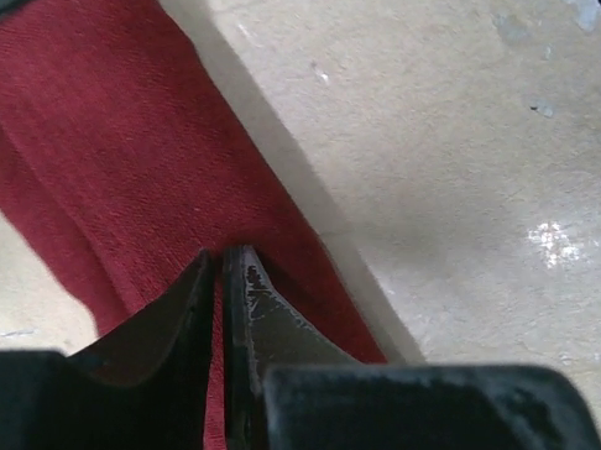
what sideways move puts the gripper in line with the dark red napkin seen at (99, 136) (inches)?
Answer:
left 1.5 inches
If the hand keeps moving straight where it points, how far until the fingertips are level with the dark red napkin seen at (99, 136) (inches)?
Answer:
approximately 1.3 inches
